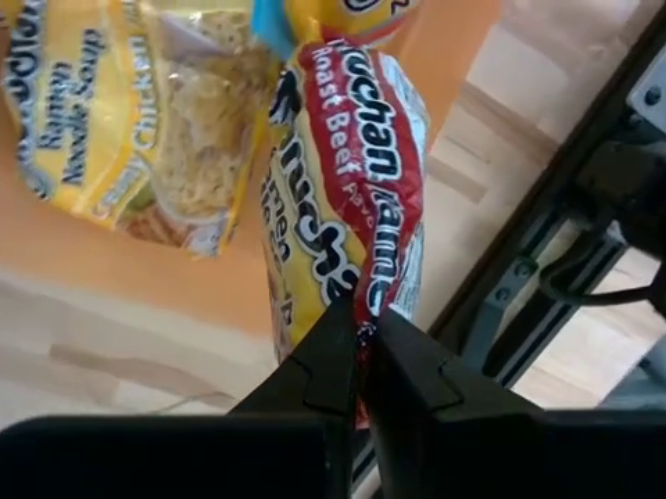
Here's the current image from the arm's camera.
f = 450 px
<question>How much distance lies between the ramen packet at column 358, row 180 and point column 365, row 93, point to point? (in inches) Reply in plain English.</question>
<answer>Somewhere around 1.1 in.</answer>
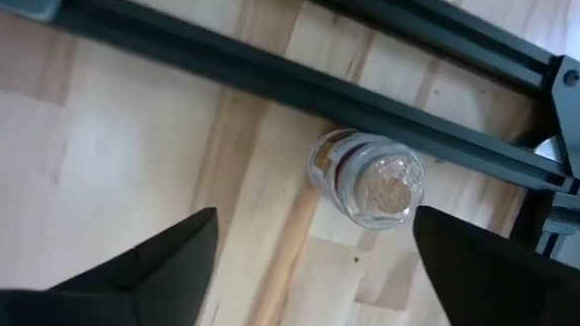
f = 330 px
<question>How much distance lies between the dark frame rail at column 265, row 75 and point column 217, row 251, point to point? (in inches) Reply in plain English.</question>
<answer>Somewhere around 3.9 in.</answer>
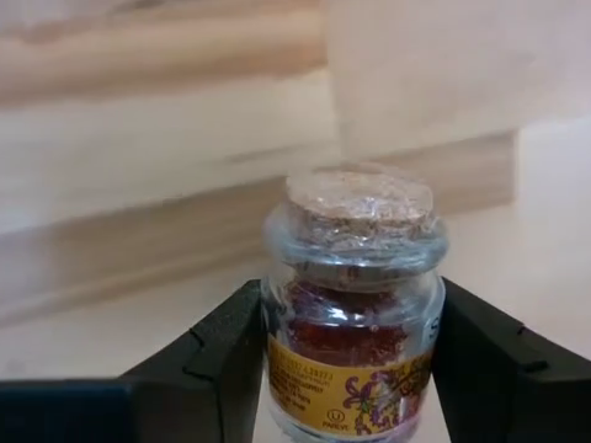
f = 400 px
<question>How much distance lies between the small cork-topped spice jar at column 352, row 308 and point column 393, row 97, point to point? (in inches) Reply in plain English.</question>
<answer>Somewhere around 2.3 in.</answer>
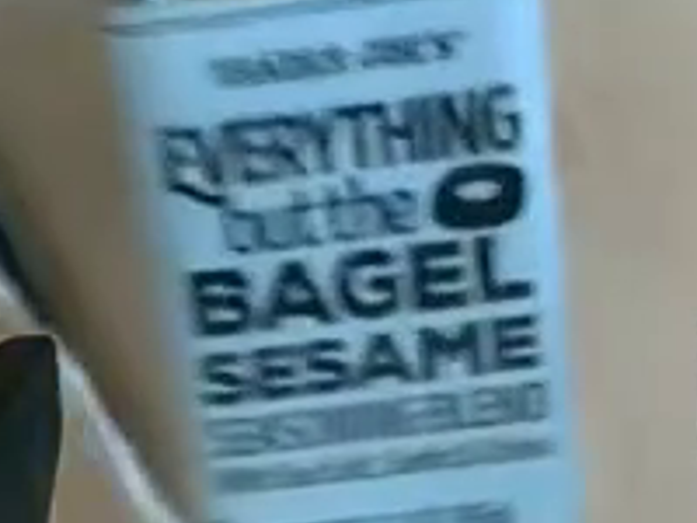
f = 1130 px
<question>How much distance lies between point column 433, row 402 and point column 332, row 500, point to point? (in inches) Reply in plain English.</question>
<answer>Somewhere around 0.6 in.</answer>
